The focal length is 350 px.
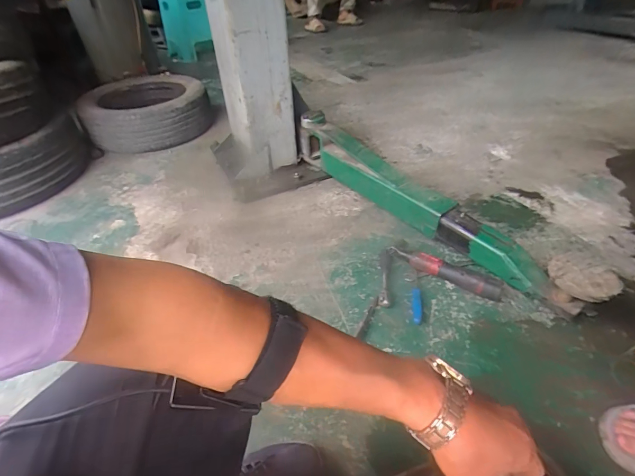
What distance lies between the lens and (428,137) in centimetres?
144.6

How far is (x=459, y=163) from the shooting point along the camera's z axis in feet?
4.365

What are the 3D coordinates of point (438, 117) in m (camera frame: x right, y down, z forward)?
(0.532, -0.527, 1.544)

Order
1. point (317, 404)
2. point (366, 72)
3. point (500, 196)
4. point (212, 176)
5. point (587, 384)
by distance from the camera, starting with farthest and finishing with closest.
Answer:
point (366, 72) → point (212, 176) → point (500, 196) → point (587, 384) → point (317, 404)

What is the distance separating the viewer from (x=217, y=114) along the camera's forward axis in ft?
5.690

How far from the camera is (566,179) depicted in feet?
4.005

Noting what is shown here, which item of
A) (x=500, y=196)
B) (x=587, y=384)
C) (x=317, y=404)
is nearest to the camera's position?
(x=317, y=404)

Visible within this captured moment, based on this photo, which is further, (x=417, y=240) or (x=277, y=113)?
(x=277, y=113)

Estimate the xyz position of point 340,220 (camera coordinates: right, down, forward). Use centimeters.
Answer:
(7.5, -5.6, 114.1)

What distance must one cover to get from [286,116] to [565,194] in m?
0.957

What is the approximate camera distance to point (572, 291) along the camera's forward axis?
68.9 centimetres

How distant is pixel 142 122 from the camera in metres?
1.379

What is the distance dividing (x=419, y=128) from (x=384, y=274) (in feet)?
2.774

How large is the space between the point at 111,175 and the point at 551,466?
1.555 metres

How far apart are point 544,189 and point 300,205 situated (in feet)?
2.690

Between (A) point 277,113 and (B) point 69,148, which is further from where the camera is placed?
(B) point 69,148

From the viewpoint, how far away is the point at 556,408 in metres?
0.666

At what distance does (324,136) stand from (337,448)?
92.0cm

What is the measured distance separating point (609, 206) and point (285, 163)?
1.091m

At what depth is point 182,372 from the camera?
9.08 inches

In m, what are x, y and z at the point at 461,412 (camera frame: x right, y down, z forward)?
(0.104, 0.126, 0.255)

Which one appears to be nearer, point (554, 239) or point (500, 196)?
point (554, 239)

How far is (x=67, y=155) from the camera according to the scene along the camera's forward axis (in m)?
1.421
